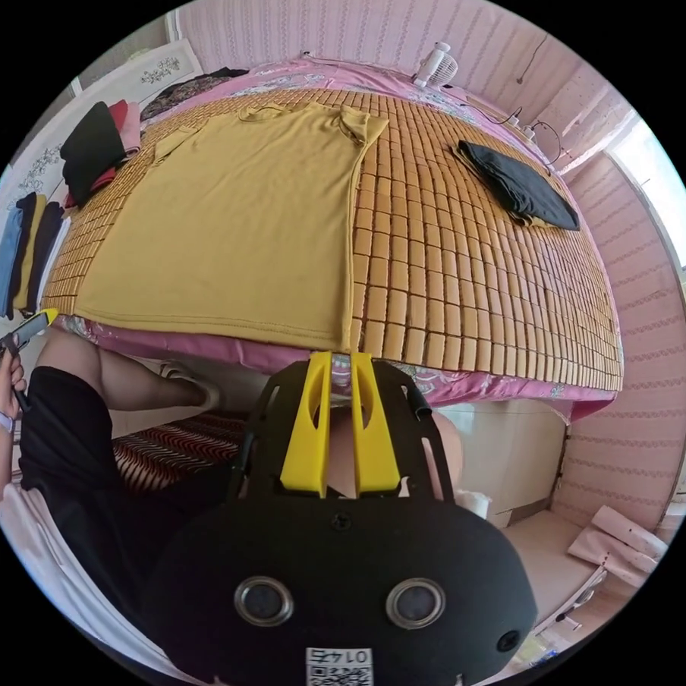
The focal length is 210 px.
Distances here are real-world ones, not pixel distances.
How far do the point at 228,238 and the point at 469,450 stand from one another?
39.66 inches

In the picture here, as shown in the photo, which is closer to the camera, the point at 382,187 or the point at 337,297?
the point at 337,297

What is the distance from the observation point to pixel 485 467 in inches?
27.83

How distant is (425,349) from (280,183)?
0.298 metres

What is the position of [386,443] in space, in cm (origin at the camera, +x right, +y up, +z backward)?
(1.5, -3.4, -6.7)

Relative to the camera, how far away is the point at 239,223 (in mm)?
230

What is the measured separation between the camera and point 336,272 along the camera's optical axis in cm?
22.5

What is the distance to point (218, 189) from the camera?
0.243 metres

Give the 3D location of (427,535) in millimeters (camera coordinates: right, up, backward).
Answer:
(21, -47, -37)

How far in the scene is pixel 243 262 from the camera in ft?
0.722

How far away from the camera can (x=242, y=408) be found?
2.140ft

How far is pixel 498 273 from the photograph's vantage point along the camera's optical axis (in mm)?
250

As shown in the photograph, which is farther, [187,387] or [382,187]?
[187,387]

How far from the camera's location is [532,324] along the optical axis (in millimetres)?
238

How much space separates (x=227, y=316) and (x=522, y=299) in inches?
15.61

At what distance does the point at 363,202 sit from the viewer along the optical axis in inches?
9.86

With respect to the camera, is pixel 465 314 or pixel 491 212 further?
pixel 491 212

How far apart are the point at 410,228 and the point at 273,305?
198mm

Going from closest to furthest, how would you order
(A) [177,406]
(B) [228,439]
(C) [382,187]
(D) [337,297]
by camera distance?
(D) [337,297] → (C) [382,187] → (B) [228,439] → (A) [177,406]

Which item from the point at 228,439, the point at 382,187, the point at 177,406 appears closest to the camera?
the point at 382,187

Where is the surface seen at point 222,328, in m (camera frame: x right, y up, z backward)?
(-0.129, 0.017, -0.207)

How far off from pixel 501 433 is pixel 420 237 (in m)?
0.944

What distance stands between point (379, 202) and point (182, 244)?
0.889ft
